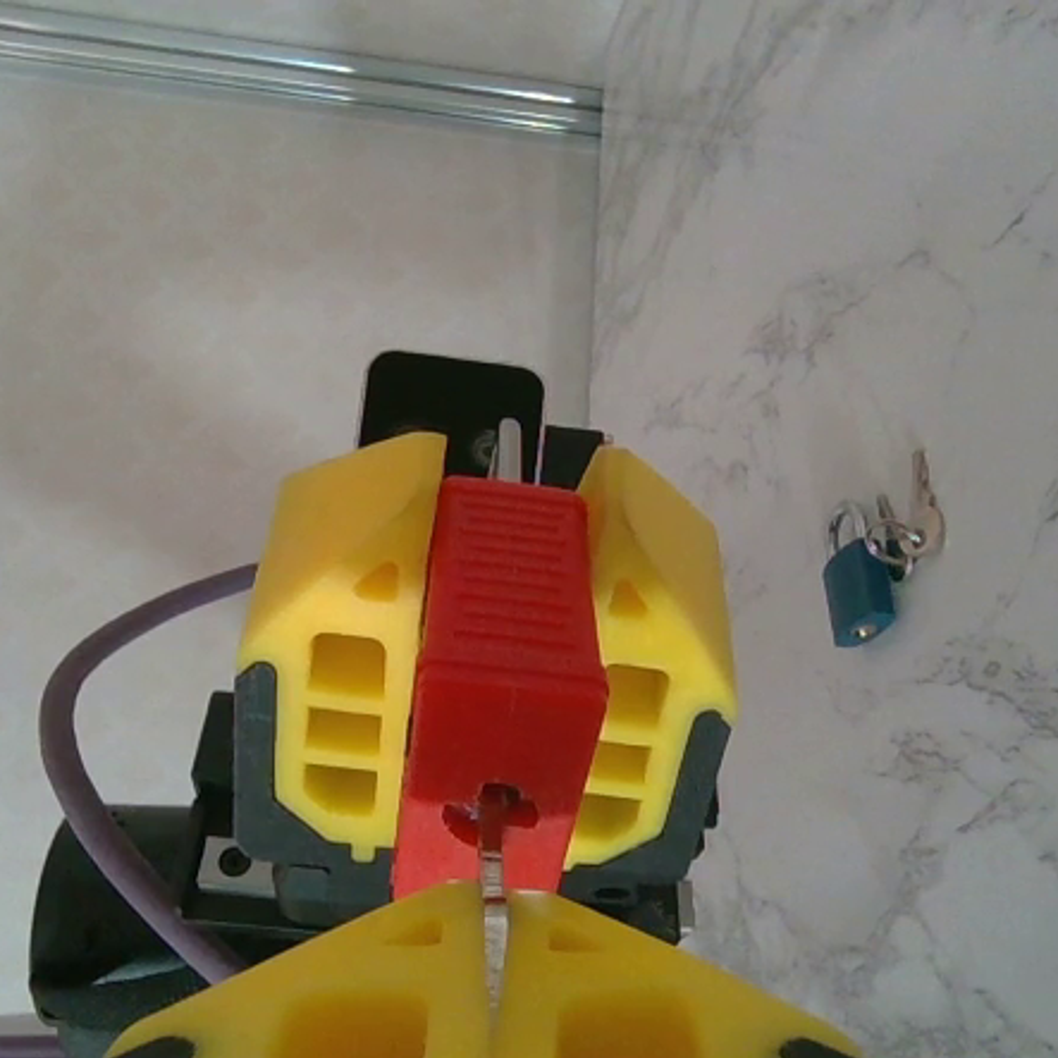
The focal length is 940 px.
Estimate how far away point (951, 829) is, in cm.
23.4
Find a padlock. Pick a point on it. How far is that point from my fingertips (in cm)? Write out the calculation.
Where the fingertips would meet: pixel (490, 943), depth ≈ 9.3 cm
Padlock: pixel (858, 586), depth ≈ 26.8 cm
Forward = object depth − fingertip depth = 26.8 − 9.3 = 17.5 cm
Right of the fingertips ≈ 10.6 cm
Down from the fingertips ≈ -3.5 cm
Total distance = √(forward² + right² + down²) = √(17.5² + 10.6² + (-3.5)²) = 20.8 cm
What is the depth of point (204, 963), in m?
0.17
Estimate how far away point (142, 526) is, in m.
0.69
